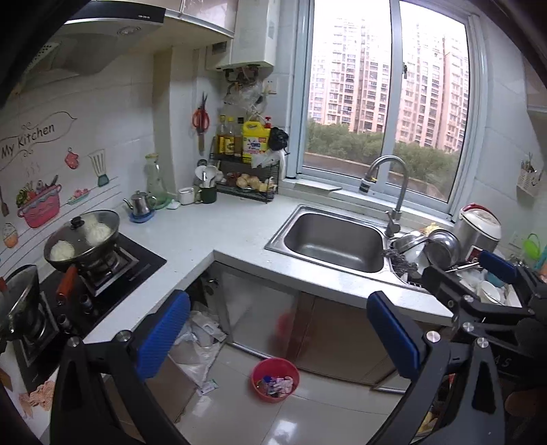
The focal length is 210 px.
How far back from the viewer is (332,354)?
73.9 cm

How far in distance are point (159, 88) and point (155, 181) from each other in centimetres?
44.7

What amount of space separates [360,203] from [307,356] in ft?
2.511

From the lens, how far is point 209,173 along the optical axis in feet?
3.098

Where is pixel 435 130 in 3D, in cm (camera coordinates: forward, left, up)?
(70.3, -76.4, 48.2)

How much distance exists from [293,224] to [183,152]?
24.23 inches

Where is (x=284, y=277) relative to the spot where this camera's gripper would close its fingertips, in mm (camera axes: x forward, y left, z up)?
(460, -24, -99)

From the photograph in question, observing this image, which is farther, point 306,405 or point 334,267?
point 306,405

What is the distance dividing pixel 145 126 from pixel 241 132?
47.7cm

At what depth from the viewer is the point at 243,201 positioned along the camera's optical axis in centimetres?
101.0

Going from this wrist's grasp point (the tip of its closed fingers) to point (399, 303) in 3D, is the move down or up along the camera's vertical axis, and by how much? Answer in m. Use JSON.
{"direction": "down", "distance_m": 0.166}

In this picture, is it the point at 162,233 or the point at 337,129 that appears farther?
the point at 337,129

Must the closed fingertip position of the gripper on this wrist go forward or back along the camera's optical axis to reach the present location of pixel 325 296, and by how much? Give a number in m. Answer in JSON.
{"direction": "forward", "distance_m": 0.430}

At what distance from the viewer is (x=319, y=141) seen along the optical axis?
3.188 feet

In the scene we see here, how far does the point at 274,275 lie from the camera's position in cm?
60.2

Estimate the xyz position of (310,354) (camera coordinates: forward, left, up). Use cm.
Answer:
(80.3, -14.9, -55.2)

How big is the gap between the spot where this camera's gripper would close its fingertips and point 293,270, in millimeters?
481

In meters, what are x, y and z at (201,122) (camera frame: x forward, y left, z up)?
(0.853, 0.359, 0.519)

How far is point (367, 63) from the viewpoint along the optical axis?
66.3 cm

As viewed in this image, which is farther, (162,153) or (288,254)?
(162,153)

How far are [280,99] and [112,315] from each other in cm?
101.9

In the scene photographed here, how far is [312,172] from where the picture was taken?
106.5 cm

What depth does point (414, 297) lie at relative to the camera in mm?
495

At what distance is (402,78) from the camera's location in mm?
637

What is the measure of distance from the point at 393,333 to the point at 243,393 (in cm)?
115.2
